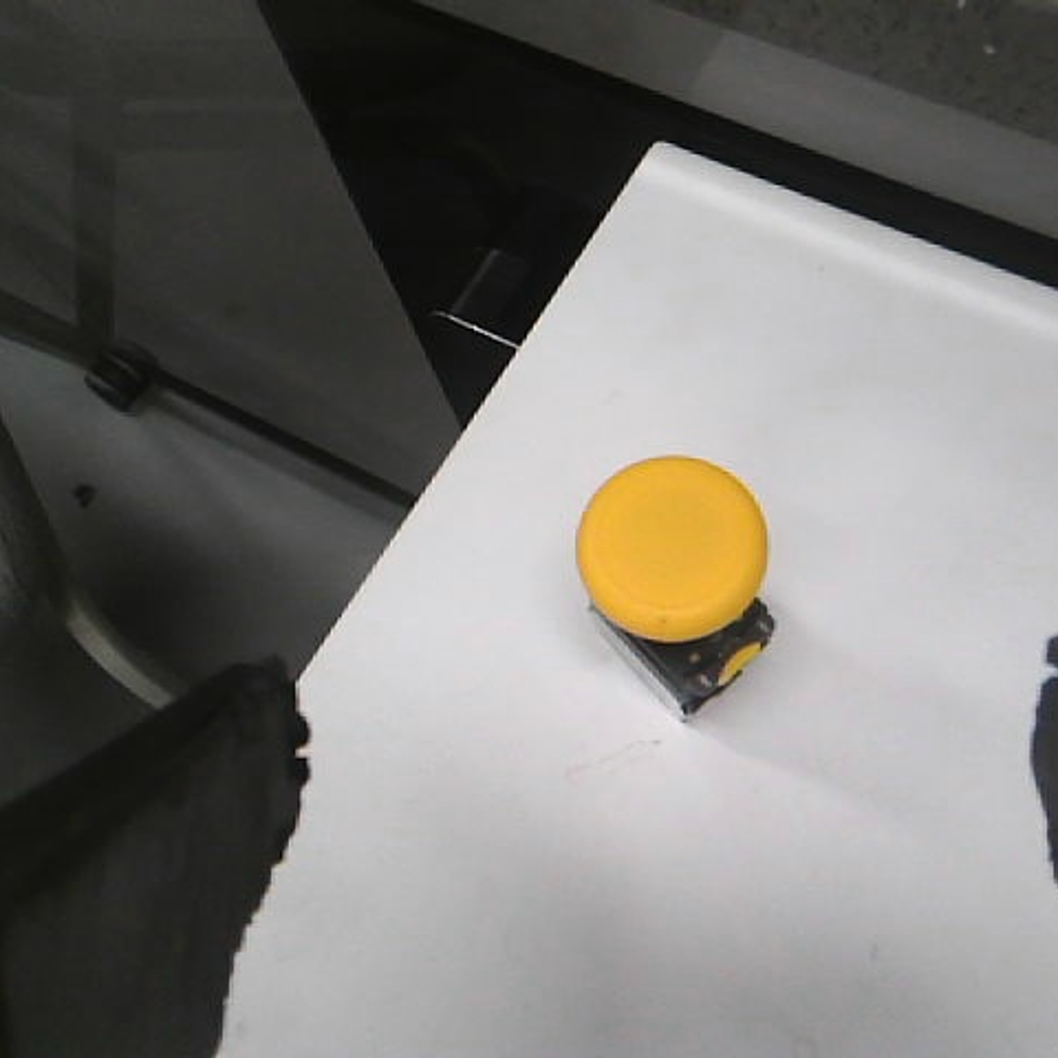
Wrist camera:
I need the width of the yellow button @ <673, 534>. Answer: 3.7 cm
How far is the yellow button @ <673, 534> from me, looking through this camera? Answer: 21.1 cm
